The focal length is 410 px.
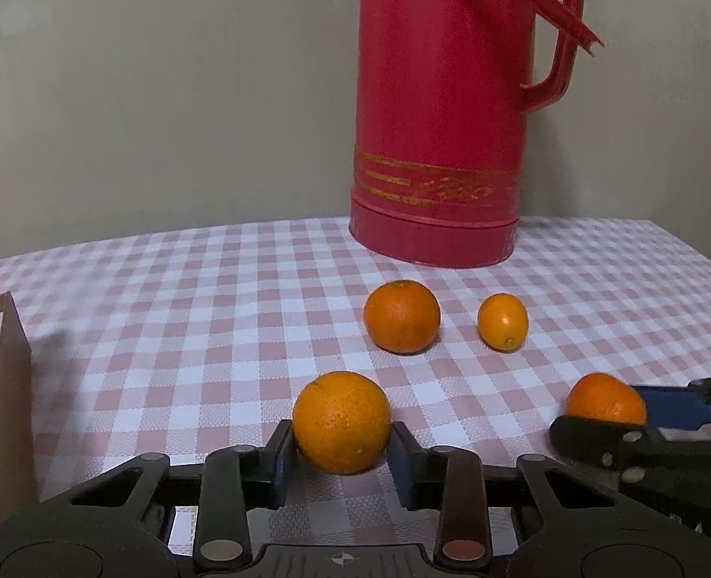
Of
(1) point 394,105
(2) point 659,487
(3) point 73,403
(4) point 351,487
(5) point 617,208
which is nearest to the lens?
(2) point 659,487

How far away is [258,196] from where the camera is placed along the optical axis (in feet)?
1.385

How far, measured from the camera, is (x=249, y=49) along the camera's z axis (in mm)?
346

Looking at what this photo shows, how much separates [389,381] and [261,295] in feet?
0.373

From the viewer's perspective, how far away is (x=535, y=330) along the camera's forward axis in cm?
25.2

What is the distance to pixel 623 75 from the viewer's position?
418mm

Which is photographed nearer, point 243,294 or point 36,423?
point 36,423

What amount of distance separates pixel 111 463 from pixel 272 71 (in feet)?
1.191

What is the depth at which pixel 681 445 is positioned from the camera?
0.091 meters

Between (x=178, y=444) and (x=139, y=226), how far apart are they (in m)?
0.322

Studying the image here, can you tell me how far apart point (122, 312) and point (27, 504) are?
16.3 centimetres

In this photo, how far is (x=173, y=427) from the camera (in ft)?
0.554

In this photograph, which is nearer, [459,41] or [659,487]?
[659,487]

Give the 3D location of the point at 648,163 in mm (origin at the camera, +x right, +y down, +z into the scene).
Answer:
(440, -202, 489)

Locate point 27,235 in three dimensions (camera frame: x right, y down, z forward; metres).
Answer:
(-0.382, -0.075, 0.371)

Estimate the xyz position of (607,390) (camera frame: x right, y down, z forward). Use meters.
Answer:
(0.108, 0.040, 0.149)

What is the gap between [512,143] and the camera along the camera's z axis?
29.2 cm

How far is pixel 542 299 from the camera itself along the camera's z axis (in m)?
0.286

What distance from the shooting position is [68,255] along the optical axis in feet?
1.087

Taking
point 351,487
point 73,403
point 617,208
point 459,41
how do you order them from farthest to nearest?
point 617,208, point 459,41, point 73,403, point 351,487

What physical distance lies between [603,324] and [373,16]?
28.5 centimetres

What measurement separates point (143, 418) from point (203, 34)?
0.352 meters

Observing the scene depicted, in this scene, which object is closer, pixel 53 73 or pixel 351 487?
pixel 351 487
